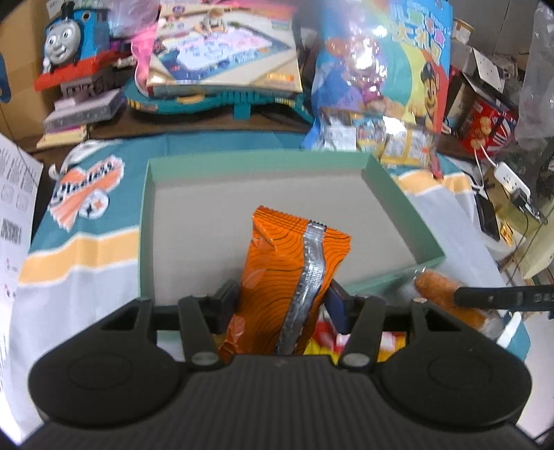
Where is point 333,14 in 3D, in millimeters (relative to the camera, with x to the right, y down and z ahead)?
(111, -425, 391)

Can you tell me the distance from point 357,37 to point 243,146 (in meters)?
0.328

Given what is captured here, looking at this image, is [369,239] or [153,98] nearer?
[369,239]

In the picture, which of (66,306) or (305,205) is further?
(305,205)

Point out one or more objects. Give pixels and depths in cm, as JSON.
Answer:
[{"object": "box", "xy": [404, 204], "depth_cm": 37.5}]

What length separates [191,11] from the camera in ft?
1.285

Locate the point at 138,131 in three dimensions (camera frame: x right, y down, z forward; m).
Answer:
(-0.288, -0.185, 0.447)

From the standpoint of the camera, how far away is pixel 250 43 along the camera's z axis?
1.445 ft

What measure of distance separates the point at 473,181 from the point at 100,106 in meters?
1.069

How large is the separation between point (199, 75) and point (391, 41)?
397mm

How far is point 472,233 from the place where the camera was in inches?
17.40

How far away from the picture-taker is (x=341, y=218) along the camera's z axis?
0.390 meters

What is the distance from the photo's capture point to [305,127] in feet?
1.783

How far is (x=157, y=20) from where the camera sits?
1.360 ft

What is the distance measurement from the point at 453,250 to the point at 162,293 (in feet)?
1.532

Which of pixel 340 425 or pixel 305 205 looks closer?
pixel 340 425

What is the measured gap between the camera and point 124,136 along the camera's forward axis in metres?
0.453

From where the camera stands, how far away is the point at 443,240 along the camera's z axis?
40.2cm
